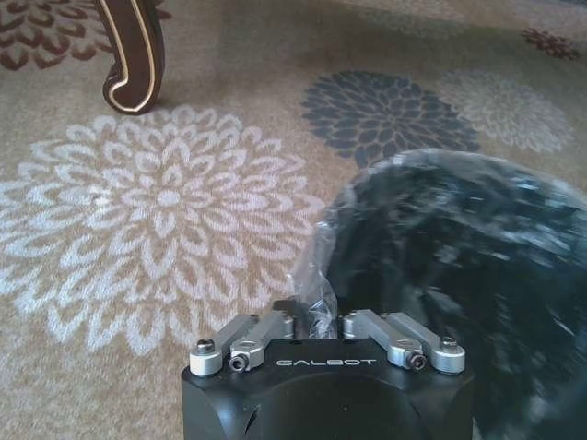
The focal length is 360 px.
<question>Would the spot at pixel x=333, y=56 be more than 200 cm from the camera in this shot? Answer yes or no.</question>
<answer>No.</answer>
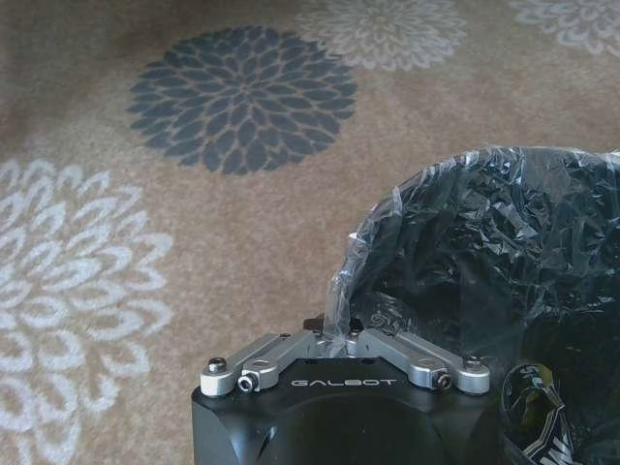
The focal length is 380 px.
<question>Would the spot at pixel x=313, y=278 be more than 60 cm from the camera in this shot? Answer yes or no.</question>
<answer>No.</answer>
